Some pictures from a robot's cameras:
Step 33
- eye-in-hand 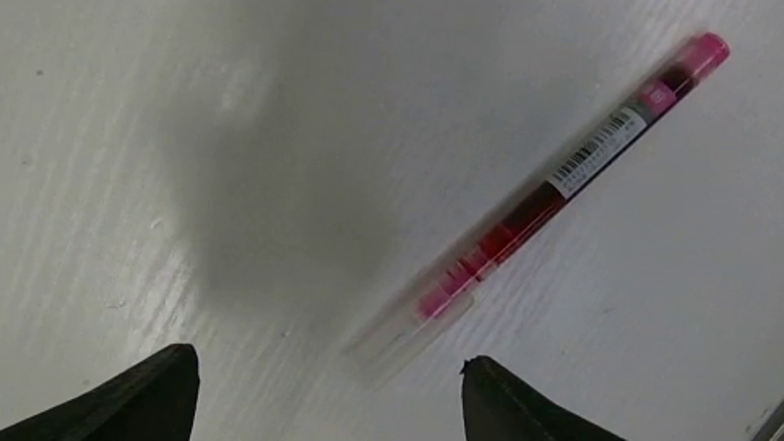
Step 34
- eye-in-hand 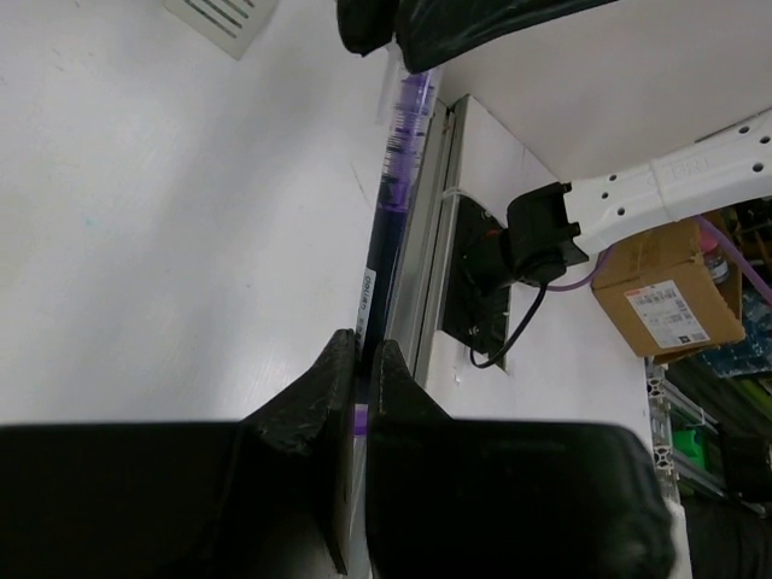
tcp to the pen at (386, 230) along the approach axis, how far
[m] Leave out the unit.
0.017

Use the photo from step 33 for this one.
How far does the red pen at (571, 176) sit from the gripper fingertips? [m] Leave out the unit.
0.092

